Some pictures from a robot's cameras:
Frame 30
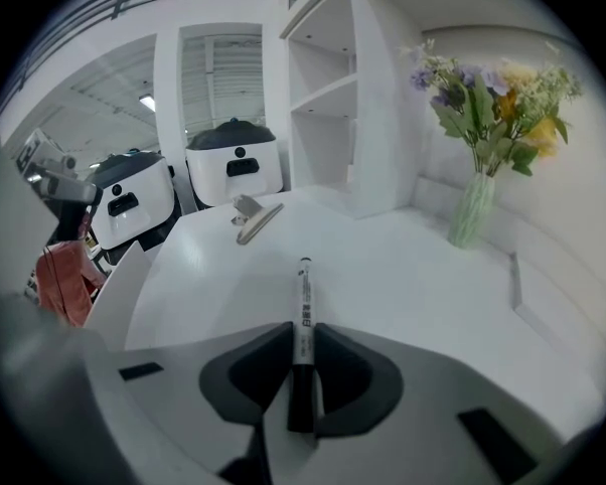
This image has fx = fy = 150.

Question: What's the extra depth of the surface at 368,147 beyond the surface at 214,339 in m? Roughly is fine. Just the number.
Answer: 0.10

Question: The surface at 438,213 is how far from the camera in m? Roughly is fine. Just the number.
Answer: 0.30

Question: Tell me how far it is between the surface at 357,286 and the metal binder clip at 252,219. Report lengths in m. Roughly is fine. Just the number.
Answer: 0.21

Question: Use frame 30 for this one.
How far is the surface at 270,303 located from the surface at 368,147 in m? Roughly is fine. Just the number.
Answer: 0.27

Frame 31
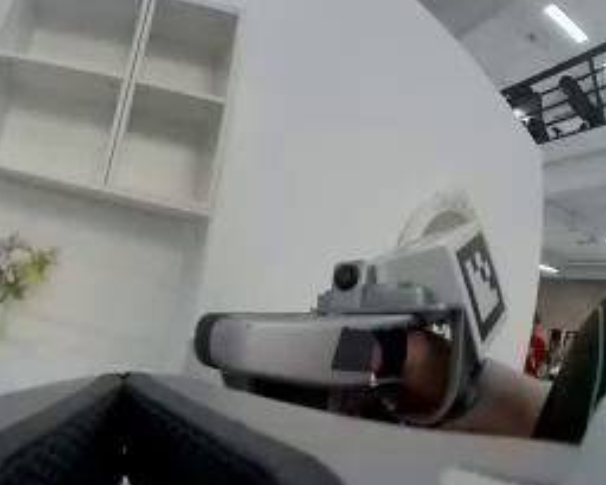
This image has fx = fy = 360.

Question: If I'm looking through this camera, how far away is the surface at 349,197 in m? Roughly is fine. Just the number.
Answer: 1.47

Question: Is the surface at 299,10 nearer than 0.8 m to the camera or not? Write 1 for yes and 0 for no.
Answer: 0

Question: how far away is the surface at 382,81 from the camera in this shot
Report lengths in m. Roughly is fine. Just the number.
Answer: 1.60

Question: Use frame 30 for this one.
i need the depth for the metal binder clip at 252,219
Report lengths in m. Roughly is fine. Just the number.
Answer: 0.27

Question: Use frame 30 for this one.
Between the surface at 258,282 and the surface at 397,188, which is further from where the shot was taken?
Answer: surface at 397,188

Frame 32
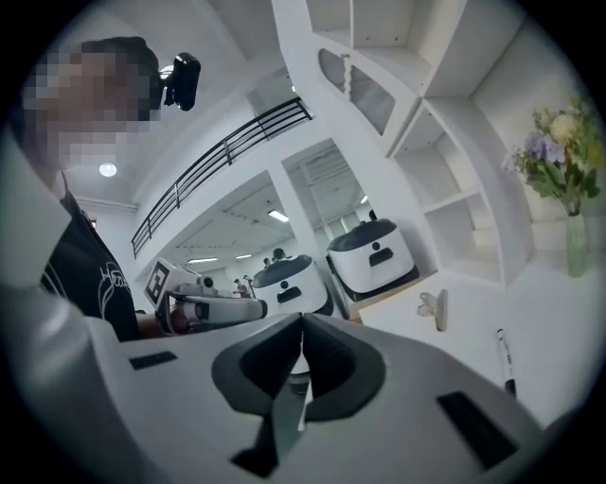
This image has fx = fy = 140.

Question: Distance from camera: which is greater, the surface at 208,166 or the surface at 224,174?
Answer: surface at 208,166

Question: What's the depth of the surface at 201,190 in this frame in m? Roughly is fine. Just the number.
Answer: 2.05

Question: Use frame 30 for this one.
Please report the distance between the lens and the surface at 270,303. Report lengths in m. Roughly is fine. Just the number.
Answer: 0.14

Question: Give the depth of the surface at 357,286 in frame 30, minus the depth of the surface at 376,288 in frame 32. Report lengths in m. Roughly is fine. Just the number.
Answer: -0.67

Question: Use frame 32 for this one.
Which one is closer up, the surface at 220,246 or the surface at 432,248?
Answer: surface at 432,248

